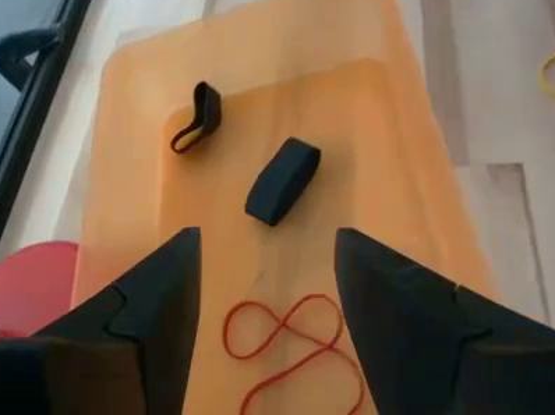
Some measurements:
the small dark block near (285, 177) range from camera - 10 inches.
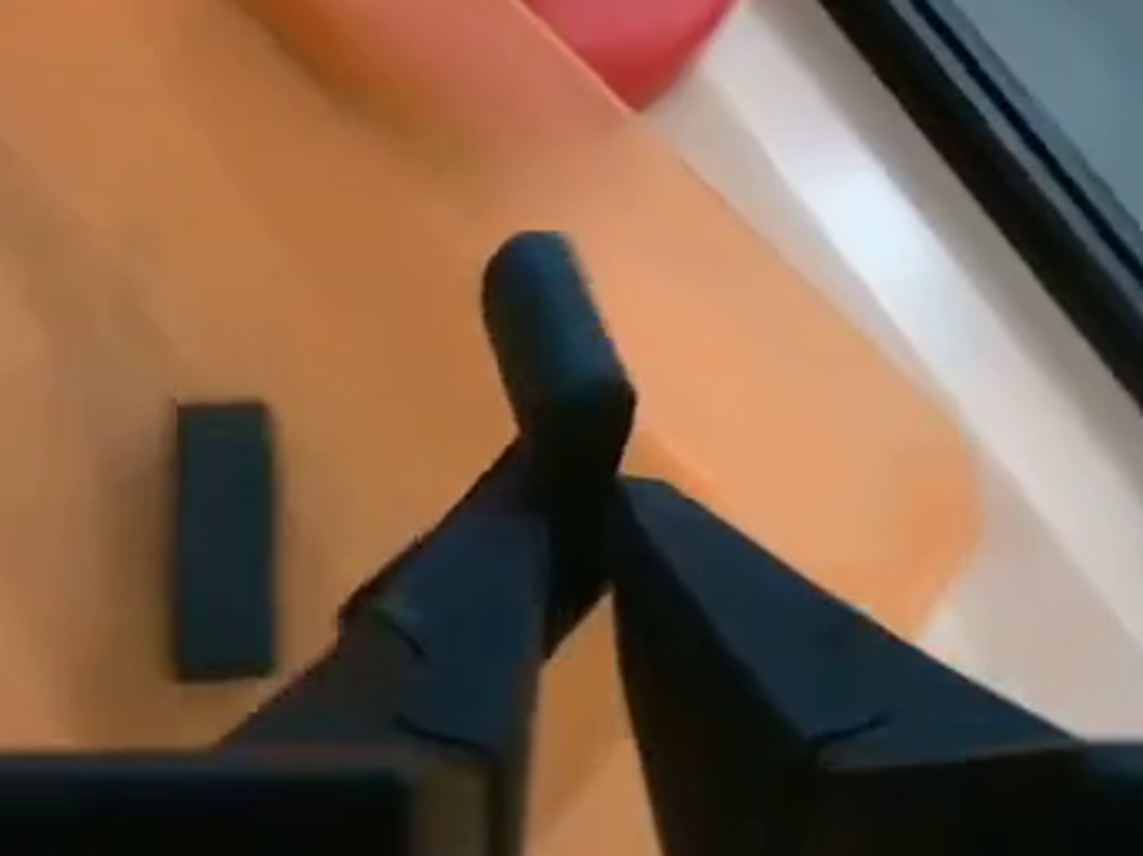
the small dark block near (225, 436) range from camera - 8 inches.
